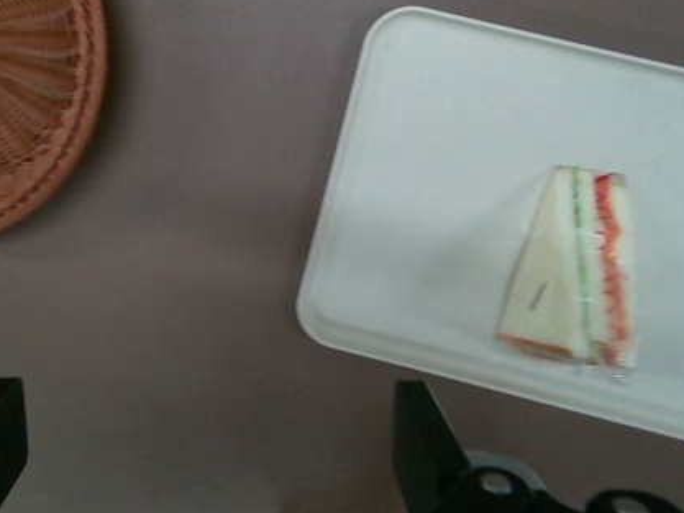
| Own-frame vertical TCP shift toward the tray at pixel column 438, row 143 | Up |
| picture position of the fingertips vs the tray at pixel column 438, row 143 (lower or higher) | Lower |
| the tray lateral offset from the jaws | Right by 0.145 metres |
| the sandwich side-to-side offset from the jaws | Right by 0.219 metres |
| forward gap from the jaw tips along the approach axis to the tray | 0.319 metres |
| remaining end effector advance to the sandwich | 0.248 metres |
